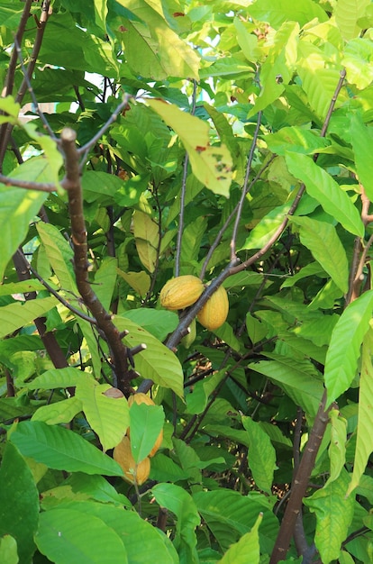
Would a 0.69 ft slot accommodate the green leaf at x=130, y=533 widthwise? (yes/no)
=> yes
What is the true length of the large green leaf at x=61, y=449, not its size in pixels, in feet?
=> My estimate is 0.9 ft.
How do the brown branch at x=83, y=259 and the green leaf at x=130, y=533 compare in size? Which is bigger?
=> The brown branch.
